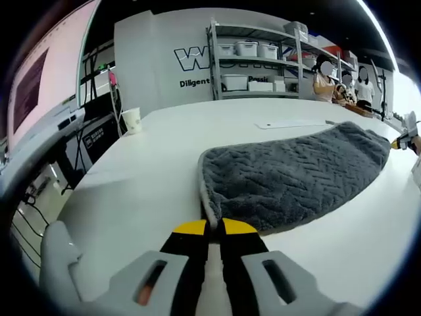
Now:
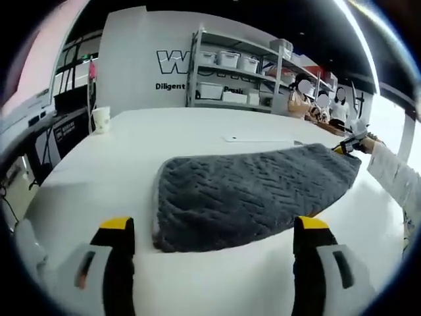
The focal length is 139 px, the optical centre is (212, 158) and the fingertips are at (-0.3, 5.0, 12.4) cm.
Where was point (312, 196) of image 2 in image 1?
[350, 177]
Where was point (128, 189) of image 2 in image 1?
[167, 182]
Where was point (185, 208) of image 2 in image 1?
[231, 196]
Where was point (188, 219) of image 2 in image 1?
[234, 207]
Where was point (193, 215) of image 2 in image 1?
[239, 203]
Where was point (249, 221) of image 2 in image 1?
[295, 205]
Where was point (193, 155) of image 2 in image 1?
[230, 145]
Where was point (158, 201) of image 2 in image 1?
[207, 191]
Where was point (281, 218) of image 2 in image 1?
[325, 200]
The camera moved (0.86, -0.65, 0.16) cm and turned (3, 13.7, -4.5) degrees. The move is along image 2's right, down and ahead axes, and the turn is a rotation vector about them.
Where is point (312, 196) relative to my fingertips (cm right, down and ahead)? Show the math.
Match in image 1: (350, 177)
Lens distortion: too large to triangulate
Depth ≈ 17.2 cm
Right of the camera ≈ 15.8 cm
Down from the camera ≈ 6.1 cm
Offset = (right, down, depth) - fingertips = (15.8, 6.1, 17.2) - (-0.3, 5.0, 12.4) = (16.1, 1.1, 4.8) cm
Would the fingertips close on that exact spot? no
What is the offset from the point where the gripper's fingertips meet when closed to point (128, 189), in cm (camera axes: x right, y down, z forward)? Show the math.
Match in image 1: (167, 182)
Lens distortion: too large to triangulate
Depth ≈ 16.7 cm
Right of the camera ≈ -11.9 cm
Down from the camera ≈ 4.4 cm
Offset = (right, down, depth) - fingertips = (-11.9, 4.4, 16.7) - (-0.3, 5.0, 12.4) = (-11.6, -0.6, 4.3) cm
Would the fingertips close on that exact spot? no
